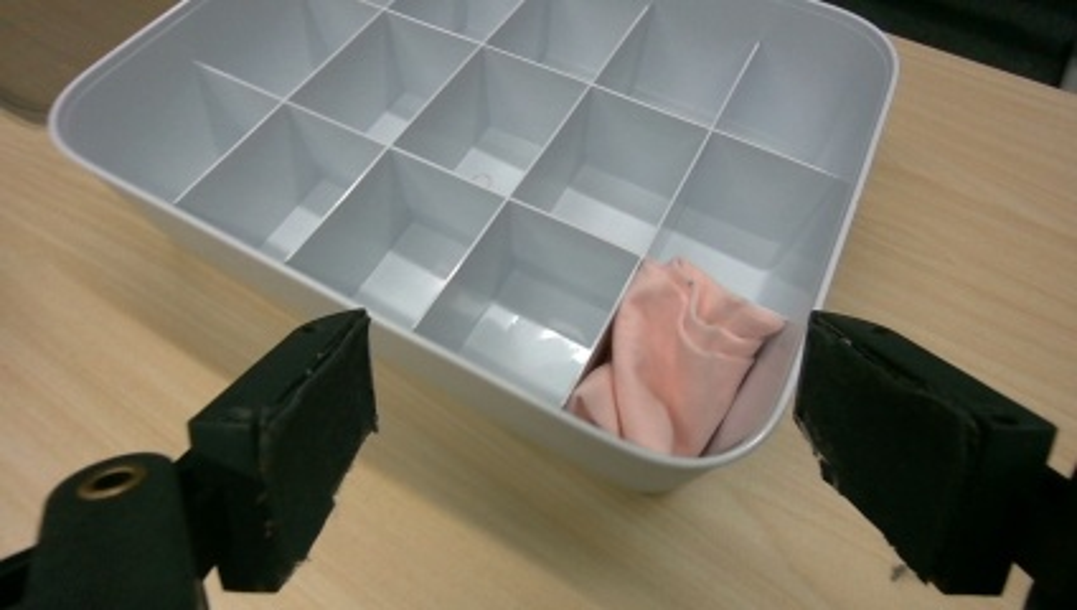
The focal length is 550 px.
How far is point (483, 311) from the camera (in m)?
0.263
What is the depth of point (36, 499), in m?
0.229
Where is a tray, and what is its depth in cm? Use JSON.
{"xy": [593, 148], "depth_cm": 29.6}
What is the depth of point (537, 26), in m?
0.315
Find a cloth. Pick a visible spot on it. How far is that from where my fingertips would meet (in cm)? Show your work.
Where the fingertips would meet: pixel (581, 336), depth ~ 11.2 cm
Cloth: pixel (656, 395), depth ~ 20.1 cm
Ahead = object depth - fingertip depth = 20.1 - 11.2 = 8.9 cm
Right of the fingertips ~ 3.4 cm
Down from the fingertips ~ 2.6 cm
Straight-line distance = sqrt(ahead**2 + right**2 + down**2) = sqrt(8.9**2 + 3.4**2 + 2.6**2) = 9.9 cm
